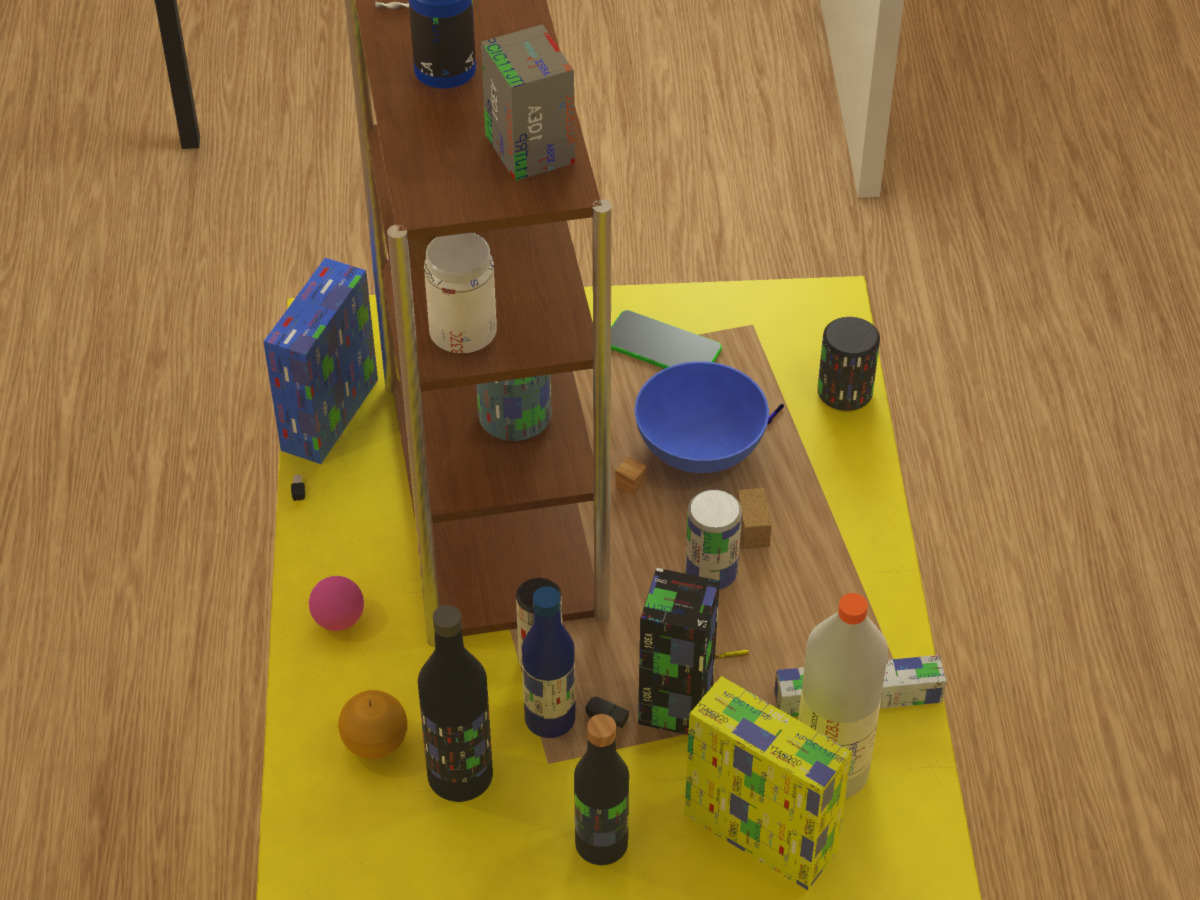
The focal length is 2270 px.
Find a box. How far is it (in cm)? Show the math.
Pixel: (765, 782)
Opposite edges: (688, 735), (840, 827)
Size in pixels = √((840 − 688)² + (827 − 735)²) = 178 px
Real size ≈ 19.8 cm
Depth = focal length × real size ÷ size in pixels = 2270 × 19.8 ÷ 178 = 252.5 cm
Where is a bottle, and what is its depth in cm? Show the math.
Pixel: (455, 714)
Opposite edges: (420, 705), (488, 701)
Size in pixels = √((488 − 420)² + (705 − 701)²) = 68 px
Real size ≈ 7.4 cm
Depth = focal length × real size ÷ size in pixels = 2270 × 7.4 ÷ 68 = 247.0 cm
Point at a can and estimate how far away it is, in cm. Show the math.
Pixel: (713, 536)
Opposite edges: (686, 538), (739, 541)
Size in pixels = √((739 − 686)² + (541 − 538)²) = 53 px
Real size ≈ 6.4 cm
Depth = focal length × real size ÷ size in pixels = 2270 × 6.4 ÷ 53 = 274.1 cm
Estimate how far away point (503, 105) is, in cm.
224.7
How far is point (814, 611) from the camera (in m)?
2.78
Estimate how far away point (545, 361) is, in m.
2.43
